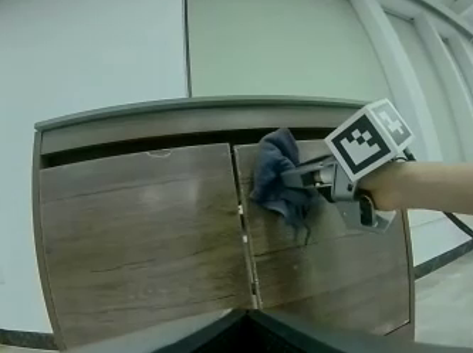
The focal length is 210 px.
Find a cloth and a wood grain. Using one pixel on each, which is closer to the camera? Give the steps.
Cloth: pixel (277, 149), depth ≈ 34.6 cm
Wood grain: pixel (344, 279), depth ≈ 38.2 cm
Compare the depths: 34.6 < 38.2
Closer: cloth
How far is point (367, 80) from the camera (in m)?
1.35
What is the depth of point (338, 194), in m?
0.26
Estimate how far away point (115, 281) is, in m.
0.32
